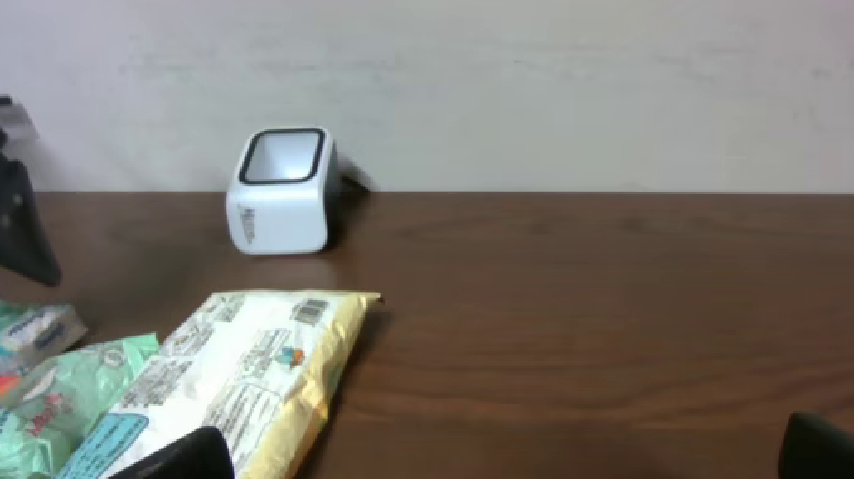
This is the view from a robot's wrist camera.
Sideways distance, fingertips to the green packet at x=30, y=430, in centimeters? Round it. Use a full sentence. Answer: To line the gripper up with the green packet at x=30, y=430, it needs to move 24 centimeters to the left.
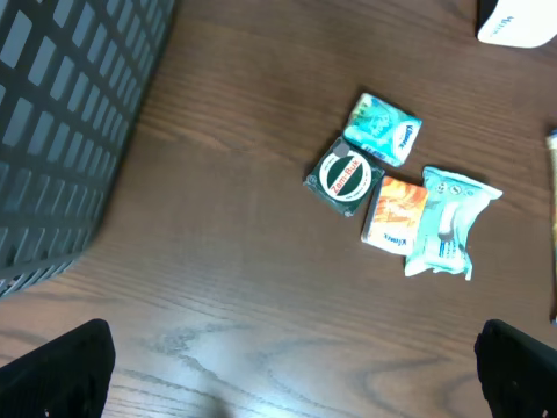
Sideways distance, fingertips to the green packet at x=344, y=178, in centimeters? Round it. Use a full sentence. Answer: To line the gripper up with the green packet at x=344, y=178, it needs to move 6 centimeters to the right.
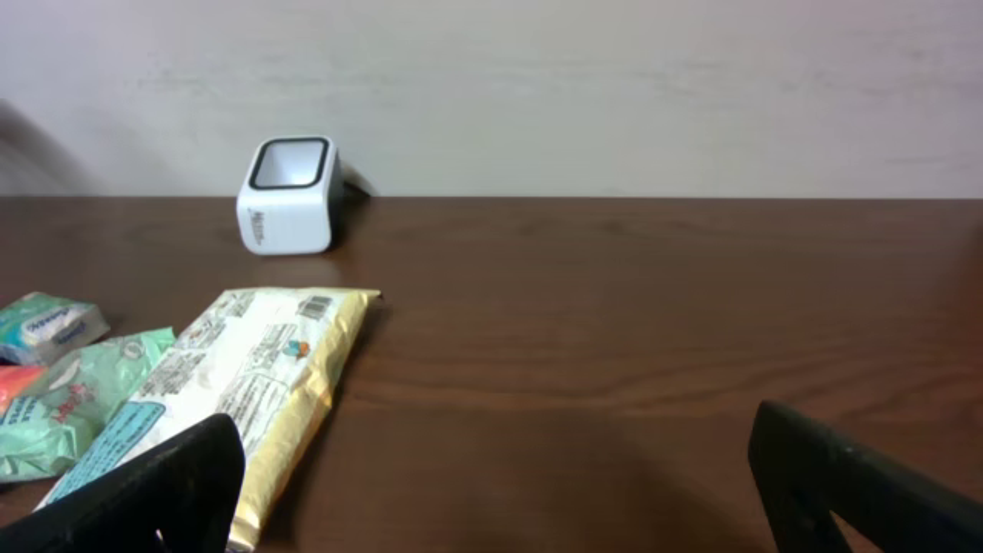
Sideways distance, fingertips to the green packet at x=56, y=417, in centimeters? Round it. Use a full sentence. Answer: To line the gripper up with the green packet at x=56, y=417, it needs to move 24 centimeters to the left.
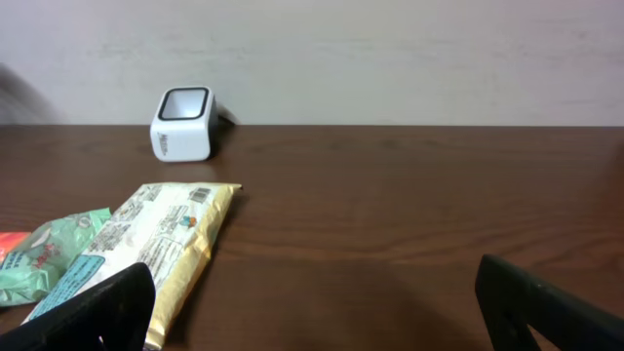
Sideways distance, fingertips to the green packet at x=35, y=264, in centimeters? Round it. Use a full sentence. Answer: To line the gripper up with the green packet at x=35, y=264, it needs to move 24 centimeters to the left.
